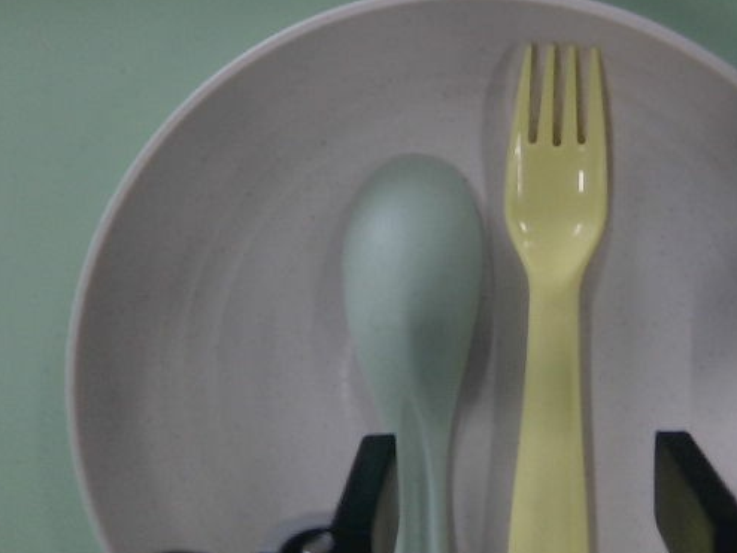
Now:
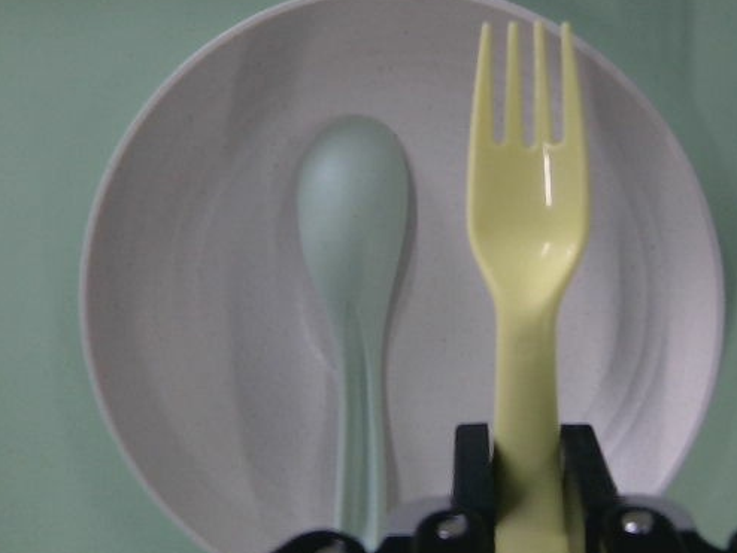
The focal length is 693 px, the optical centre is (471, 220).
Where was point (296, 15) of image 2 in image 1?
[342, 28]
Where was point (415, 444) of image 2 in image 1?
out of view
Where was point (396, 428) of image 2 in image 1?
[461, 545]
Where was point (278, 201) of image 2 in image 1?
[315, 262]
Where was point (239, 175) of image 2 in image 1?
[267, 229]
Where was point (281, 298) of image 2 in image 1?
[318, 383]
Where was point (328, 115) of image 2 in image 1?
[380, 154]
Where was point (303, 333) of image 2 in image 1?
[346, 426]
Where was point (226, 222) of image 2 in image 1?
[250, 288]
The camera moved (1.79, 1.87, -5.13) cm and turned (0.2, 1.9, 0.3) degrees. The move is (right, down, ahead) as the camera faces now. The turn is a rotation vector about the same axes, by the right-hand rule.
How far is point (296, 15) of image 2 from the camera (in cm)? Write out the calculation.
Match in image 1: (342, 28)
Lens distortion: small
With the camera's turn undone = (342, 28) rotated by (-0.2, -1.9, -0.3) degrees = (317, 30)
Shift in x = 317 − 296 = 21 px
Pixels from centre = 317 − 471 = -154 px
Depth = (focal length × move right − pixels from centre × move ahead) ÷ shift = (693 × 1.79 − (-154) × (-5.13)) ÷ 21 = (1240.47 − 790.02) ÷ 21 = 450.45 ÷ 21 = 21.4 cm
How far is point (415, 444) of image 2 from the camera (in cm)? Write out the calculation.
Match in image 1: out of view, so can't triangulate
Depth by eye ≈ 24.5 cm
